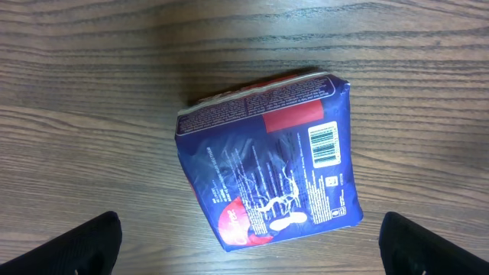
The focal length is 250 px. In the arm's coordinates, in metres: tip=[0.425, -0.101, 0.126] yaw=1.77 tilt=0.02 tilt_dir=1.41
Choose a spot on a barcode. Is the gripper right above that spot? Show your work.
Barcode: pixel (323, 133)
Going straight down, the gripper lands at: (241, 139)
Offset right in the image ≈ 0.053 m
Offset up in the image ≈ 0.005 m
Image right, in the arm's axes = (cos(yaw), sin(yaw)) = (cos(1.77), sin(1.77)) = (-0.198, 0.980)
Image up, in the arm's axes = (-sin(yaw), cos(yaw)) = (-0.980, -0.198)
Move = offset right × image right + offset up × image up = 0.053 × (-0.198, 0.980) + 0.005 × (-0.980, -0.198) = (-0.015, 0.051) m
New position = tip + move = (0.425, -0.101) + (-0.015, 0.051) = (0.410, -0.050) m
Distance to move = √((-0.015)² + 0.051²) = 0.053 m
Lined up (within 0.02 m)? 0.053 ≥ 0.02, so no
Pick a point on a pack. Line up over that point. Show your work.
Pack: pixel (262, 136)
Going straight down, the gripper lands at: (241, 139)
Offset right in the image ≈ 0.014 m
Offset up in the image ≈ 0.002 m
Image right, in the arm's axes = (cos(yaw), sin(yaw)) = (cos(1.77), sin(1.77)) = (-0.198, 0.980)
Image up, in the arm's axes = (-sin(yaw), cos(yaw)) = (-0.980, -0.198)
Move = offset right × image right + offset up × image up = 0.014 × (-0.198, 0.980) + 0.002 × (-0.980, -0.198) = (-0.005, 0.013) m
New position = tip + move = (0.425, -0.101) + (-0.005, 0.013) = (0.420, -0.088) m
Distance to move = √((-0.005)² + 0.013²) = 0.014 m
Already lined up (within 0.02 m)? 0.014 < 0.02, so yes
